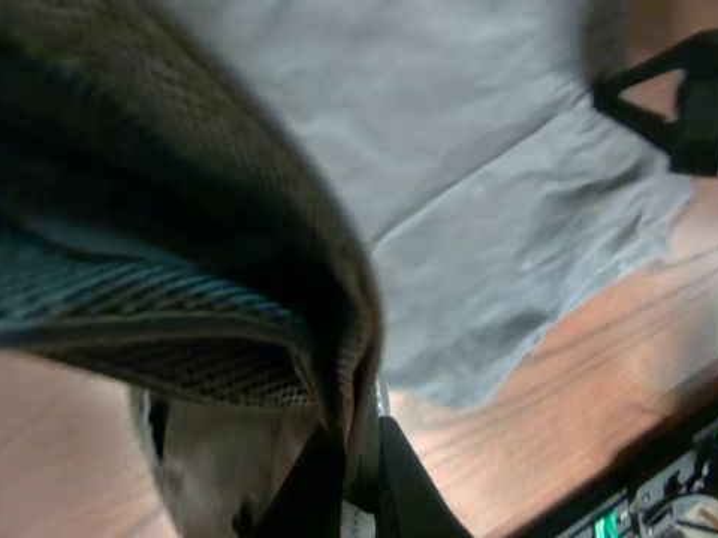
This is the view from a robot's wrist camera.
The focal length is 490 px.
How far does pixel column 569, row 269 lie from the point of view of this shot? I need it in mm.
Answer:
354 millimeters.
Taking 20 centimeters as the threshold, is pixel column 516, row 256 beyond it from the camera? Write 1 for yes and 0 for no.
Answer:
1
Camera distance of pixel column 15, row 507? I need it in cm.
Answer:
24 centimeters.
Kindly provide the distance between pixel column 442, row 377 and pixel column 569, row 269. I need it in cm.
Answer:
12 centimeters.
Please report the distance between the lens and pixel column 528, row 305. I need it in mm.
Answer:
346 millimeters.
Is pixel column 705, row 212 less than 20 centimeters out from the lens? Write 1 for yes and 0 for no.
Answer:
0
